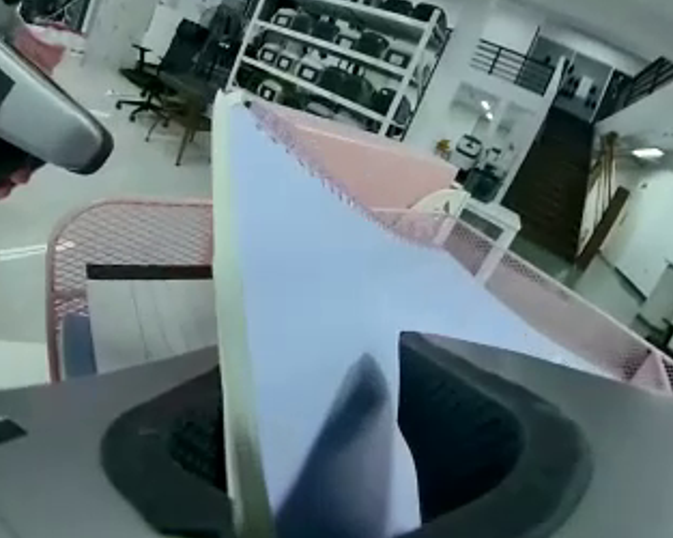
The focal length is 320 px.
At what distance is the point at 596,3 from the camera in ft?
5.24

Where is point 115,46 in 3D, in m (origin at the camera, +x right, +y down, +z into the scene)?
(-3.508, -3.139, 3.628)

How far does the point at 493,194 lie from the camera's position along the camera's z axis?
2.28 meters

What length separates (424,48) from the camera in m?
2.09

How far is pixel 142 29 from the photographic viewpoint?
3.68 m

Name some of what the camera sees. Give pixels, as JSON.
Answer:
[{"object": "notebook", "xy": [310, 319]}]

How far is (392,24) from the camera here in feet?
7.60

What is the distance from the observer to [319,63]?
2916mm

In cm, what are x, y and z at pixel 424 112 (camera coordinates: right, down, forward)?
(81.1, -138.7, 263.2)

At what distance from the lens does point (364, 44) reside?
249.3 centimetres

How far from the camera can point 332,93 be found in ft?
8.96

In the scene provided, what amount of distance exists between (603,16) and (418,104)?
1848 millimetres

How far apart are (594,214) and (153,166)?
567.8cm
